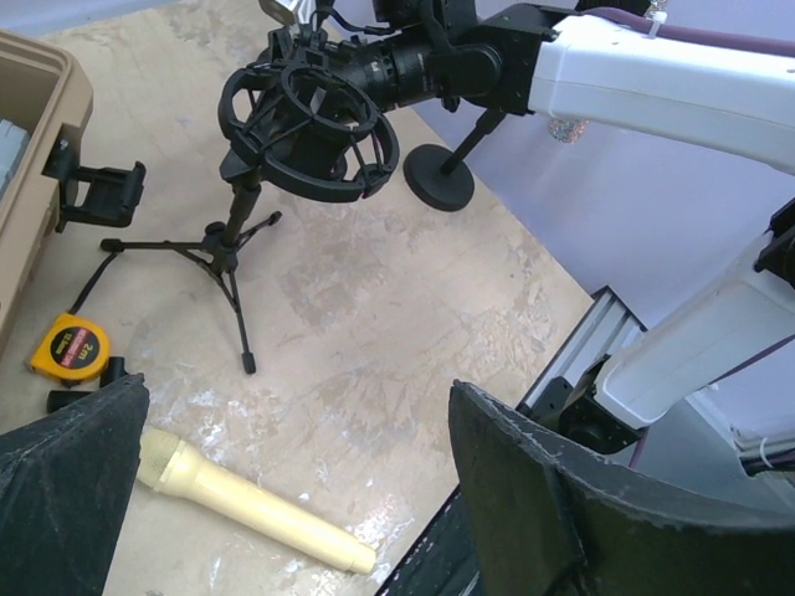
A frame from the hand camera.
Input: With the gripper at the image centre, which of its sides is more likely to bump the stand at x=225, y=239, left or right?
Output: Left.
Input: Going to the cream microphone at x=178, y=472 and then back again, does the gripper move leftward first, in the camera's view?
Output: Yes.
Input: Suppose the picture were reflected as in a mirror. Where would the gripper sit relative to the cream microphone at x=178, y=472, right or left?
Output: Left.
